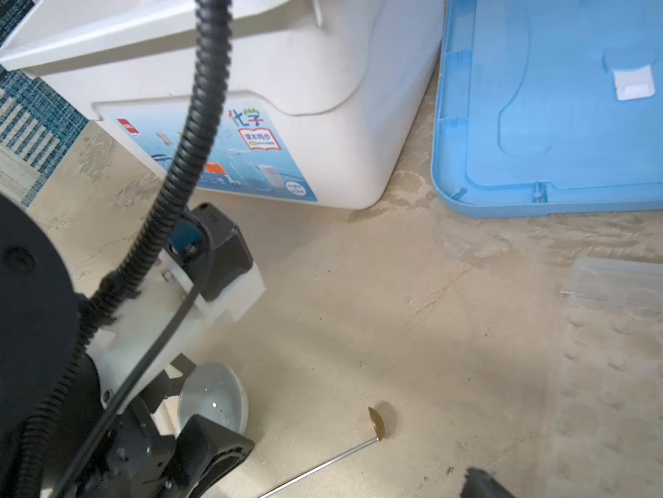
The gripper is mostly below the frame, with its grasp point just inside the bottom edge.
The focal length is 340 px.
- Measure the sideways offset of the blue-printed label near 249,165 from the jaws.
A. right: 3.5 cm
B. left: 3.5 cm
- B
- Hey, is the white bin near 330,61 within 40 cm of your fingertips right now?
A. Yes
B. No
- A
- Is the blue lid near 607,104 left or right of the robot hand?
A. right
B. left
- A
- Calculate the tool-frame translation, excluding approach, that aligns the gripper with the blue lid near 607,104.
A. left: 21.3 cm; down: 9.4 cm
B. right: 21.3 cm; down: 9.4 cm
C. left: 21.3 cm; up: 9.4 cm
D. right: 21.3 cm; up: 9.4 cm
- D
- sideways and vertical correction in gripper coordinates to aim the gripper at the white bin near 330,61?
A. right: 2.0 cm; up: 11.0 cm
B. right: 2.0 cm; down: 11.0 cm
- A
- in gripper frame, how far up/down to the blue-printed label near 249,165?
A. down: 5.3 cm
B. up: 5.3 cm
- B
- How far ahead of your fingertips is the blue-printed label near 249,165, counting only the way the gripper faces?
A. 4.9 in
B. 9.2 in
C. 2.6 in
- B
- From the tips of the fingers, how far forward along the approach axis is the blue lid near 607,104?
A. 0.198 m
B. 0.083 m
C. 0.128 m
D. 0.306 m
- A
